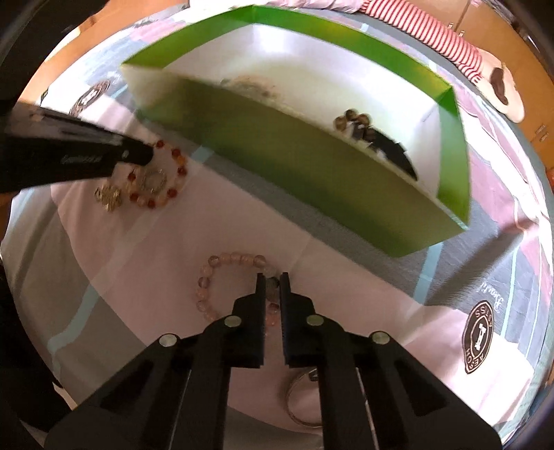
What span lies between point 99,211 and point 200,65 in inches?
7.70

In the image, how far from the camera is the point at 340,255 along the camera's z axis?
14.0 centimetres

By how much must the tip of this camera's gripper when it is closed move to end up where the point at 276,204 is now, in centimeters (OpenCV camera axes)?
(0.1, -5.1, 2.0)

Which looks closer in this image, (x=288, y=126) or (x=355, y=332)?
(x=288, y=126)

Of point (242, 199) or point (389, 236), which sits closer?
point (389, 236)

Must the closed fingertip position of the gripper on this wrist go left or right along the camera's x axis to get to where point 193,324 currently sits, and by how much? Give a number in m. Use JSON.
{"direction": "left", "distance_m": 0.052}

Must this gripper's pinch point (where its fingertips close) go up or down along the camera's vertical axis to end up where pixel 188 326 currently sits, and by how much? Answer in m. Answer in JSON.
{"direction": "down", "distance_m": 0.028}

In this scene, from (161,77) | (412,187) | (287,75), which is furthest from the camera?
(287,75)

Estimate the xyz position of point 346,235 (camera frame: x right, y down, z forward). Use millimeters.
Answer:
(52, 7, 146)

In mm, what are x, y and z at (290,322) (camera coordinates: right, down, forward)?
(7, 38, 78)

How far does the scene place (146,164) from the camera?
14.9 centimetres

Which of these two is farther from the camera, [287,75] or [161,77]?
[287,75]

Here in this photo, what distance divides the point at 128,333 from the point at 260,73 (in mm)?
283

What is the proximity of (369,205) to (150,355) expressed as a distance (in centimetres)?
12.5

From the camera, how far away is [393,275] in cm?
13.8

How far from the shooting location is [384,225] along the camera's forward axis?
0.387 feet

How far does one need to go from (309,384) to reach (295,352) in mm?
77

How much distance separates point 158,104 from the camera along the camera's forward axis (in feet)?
0.441

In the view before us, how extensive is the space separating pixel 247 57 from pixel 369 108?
0.168 m

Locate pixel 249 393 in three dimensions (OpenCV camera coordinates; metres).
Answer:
(-0.015, 0.108, 0.106)

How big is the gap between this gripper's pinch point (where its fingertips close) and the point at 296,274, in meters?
0.016

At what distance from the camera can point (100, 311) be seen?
11.2 centimetres

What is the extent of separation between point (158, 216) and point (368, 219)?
0.144 metres

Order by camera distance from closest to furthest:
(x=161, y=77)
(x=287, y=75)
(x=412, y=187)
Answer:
(x=412, y=187) < (x=161, y=77) < (x=287, y=75)

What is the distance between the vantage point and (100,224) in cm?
13.3

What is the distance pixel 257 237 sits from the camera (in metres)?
0.140

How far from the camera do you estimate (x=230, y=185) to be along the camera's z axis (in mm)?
152
